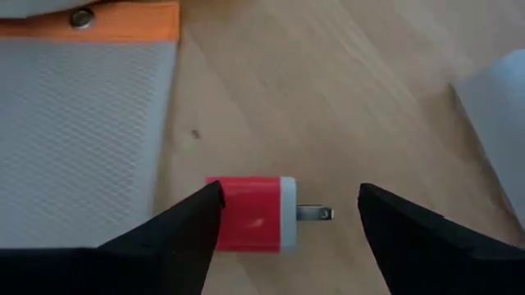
How far above or below the gripper's pointing line is the small red plug adapter at 249,214 in the wrist camera image?
=> Down: 9 mm.
How far away does the small red plug adapter at 249,214 sit from the point where this was shot?
=> Roughly 111 mm.
Estimate the left/right move needed to align the gripper with the small red plug adapter at 249,214.
=> Left: 16 mm.
